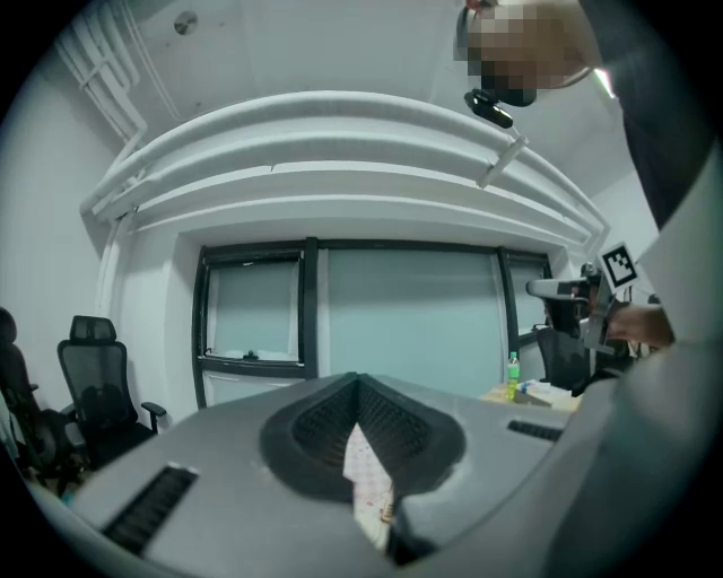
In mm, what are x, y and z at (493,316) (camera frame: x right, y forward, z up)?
(1157, 1264, -234)

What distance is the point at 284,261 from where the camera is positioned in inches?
44.43

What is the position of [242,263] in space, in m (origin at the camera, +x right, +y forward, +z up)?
(-0.852, 1.075, 0.191)

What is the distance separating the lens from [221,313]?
42.10 inches

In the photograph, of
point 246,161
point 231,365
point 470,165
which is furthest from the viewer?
point 231,365

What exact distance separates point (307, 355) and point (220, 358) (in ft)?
2.233

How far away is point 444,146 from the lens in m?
0.667

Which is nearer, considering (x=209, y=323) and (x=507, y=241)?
(x=209, y=323)

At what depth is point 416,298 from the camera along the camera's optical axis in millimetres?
1224

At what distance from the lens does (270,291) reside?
112.9 cm

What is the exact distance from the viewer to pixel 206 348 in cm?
97.6

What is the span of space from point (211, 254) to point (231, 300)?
39.9cm

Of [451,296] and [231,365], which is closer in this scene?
[231,365]

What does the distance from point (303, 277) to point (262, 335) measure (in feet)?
1.680

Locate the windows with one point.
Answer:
[395,316]

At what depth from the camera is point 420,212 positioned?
97.7cm

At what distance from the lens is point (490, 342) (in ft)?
4.012

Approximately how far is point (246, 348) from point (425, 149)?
163.5cm
